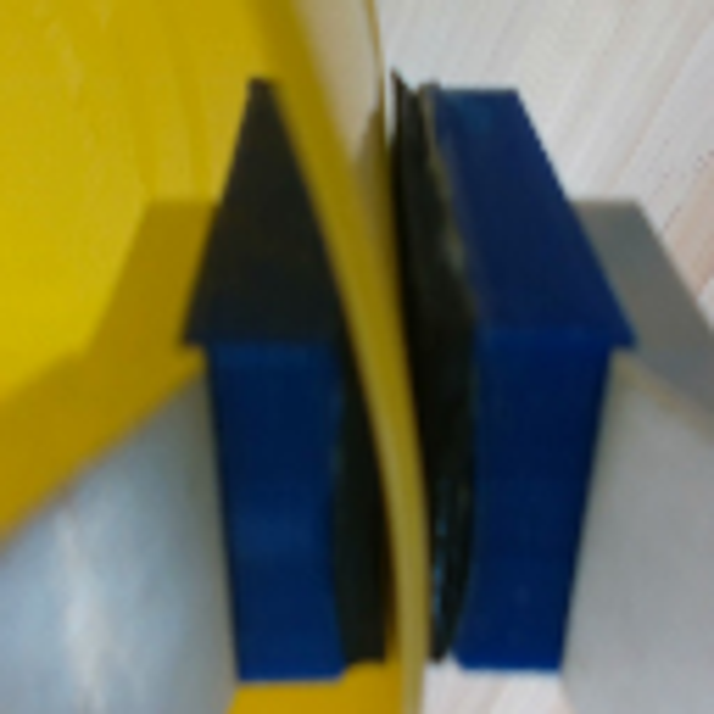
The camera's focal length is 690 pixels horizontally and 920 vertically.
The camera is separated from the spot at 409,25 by 31.7 centimeters.
